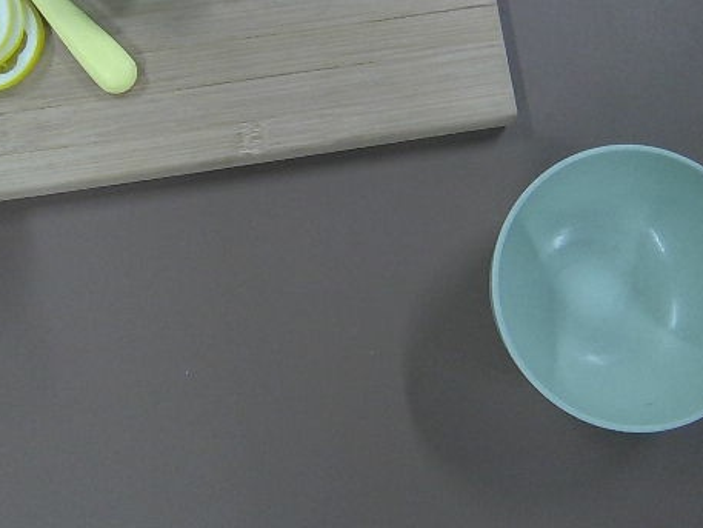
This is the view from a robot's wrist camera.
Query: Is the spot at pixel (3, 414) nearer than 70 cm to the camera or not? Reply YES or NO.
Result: YES
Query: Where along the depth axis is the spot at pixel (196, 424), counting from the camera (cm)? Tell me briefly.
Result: Relative to the camera, the spot at pixel (196, 424) sits at a depth of 37.2 cm.
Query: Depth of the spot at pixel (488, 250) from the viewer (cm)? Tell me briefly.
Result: Measured from the camera, the spot at pixel (488, 250) is 39.3 cm away.
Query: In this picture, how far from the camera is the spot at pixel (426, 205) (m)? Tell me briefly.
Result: The camera is separated from the spot at pixel (426, 205) by 0.392 m.
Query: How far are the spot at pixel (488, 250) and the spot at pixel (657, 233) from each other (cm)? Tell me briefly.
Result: Between the spot at pixel (488, 250) and the spot at pixel (657, 233), the distance is 8.8 cm.
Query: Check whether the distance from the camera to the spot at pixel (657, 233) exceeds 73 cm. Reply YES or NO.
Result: NO
